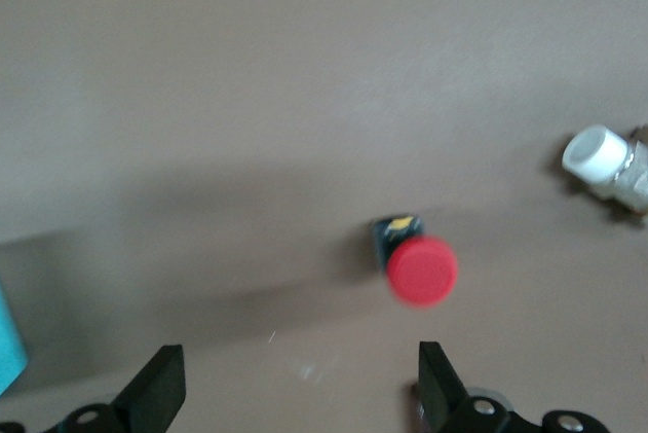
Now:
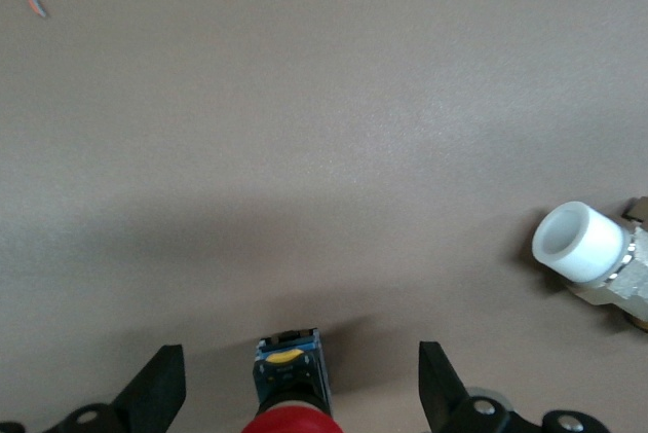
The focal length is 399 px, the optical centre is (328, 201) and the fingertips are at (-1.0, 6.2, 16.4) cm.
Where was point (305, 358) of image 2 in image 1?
[414, 224]
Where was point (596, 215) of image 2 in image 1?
[609, 135]
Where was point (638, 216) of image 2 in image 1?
[640, 137]
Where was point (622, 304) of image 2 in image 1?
[622, 199]
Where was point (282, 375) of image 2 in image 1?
[400, 236]
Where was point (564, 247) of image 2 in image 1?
[584, 158]
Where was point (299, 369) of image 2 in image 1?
[410, 232]
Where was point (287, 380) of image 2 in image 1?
[403, 237]
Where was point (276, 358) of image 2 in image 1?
[396, 223]
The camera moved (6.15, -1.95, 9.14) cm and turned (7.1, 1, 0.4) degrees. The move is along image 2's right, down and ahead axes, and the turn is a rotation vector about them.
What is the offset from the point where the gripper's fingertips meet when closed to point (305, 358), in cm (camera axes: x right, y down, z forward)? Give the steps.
Same point in image 1: (414, 224)
Lens distortion: small
With the camera's turn undone = (414, 224) rotated by (-7.1, -1, -0.4) degrees = (408, 273)
Shift in x = 408 − 305 = 103 px
Pixels from centre = 408 − 328 = 80 px
Depth = (focal length × move right − pixels from centre × move ahead) / shift = (399 × 6.15 − 80 × 9.14) / 103 = (2453.85 − 731.2) / 103 = 1722.65 / 103 = 16.7 cm
Right of the camera = (x − centre x) × depth / focal length = (305 − 328) × 16.7 / 399 = -1.0 cm
Down from the camera = (y − centre y) × depth / focal length = (358 − 201) × 16.7 / 399 = 6.6 cm
Offset = (right, down, depth) − fingertips = (-1.0, 6.6, 16.7) − (-1.0, 6.2, 16.4) = (0.0, 0.4, 0.3) cm
If I closed now, would that point be between the fingertips? yes
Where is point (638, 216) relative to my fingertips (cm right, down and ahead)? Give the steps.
Same point in image 1: (640, 137)
Lens distortion: small
With the camera's turn undone = (640, 137) rotated by (-7.1, -1, -0.4) degrees = (625, 185)
Shift in y = 185 − 216 = -31 px
Pixels from centre = 185 − 201 = -16 px
Depth = (focal length × move down − pixels from centre × move ahead) / shift = (399 × (-1.95) − (-16) × 9.14) / (-31) = (-778.05 − (-146.24)) / (-31) = -631.81 / (-31) = 20.4 cm
Right of the camera ≈ 16.0 cm
Down from the camera ≈ 0.8 cm
Offset = (right, down, depth) − fingertips = (16.0, 0.8, 20.4) − (-1.0, 6.2, 16.4) = (17.0, -5.4, 4.0) cm
If I closed now, would that point be between the fingertips? no
